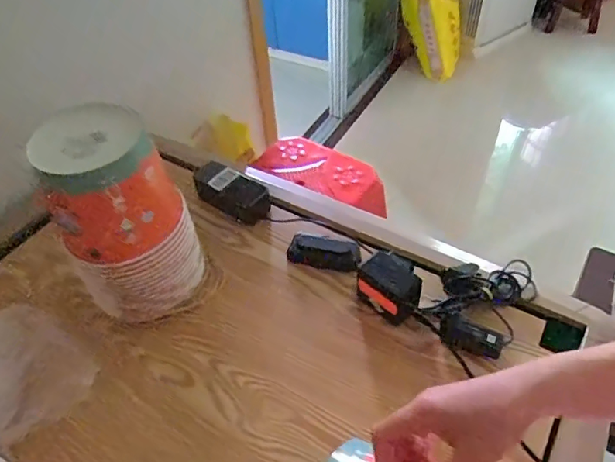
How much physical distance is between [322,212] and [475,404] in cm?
49.7

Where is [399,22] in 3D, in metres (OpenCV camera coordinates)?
(0.422, -0.956, 2.327)

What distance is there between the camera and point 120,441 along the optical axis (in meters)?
0.580

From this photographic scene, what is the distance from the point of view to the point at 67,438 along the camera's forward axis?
58.0cm

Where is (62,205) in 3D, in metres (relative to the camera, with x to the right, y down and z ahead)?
(-0.273, -0.029, 0.564)

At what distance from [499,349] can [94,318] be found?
542mm

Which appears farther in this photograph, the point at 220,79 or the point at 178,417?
the point at 220,79

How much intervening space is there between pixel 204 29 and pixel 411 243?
973 millimetres

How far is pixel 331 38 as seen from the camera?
2.328 m

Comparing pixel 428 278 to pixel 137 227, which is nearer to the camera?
pixel 137 227

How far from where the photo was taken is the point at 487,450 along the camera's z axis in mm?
364

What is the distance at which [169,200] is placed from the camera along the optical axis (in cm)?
64.2

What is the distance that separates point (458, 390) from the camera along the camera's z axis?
1.245 feet

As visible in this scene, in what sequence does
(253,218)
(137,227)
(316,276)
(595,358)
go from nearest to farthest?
1. (595,358)
2. (137,227)
3. (316,276)
4. (253,218)

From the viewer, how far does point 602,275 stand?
113.6 cm

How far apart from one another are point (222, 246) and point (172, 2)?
913 mm

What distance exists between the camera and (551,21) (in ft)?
8.270

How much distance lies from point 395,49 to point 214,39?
1.295 metres

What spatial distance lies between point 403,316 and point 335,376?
0.121 m

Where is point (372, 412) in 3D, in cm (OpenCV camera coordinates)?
(7.7, 21.4, 59.7)

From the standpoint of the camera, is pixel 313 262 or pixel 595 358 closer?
pixel 595 358

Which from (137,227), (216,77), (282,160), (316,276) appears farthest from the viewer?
(216,77)

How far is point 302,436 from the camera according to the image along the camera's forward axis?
58.4cm
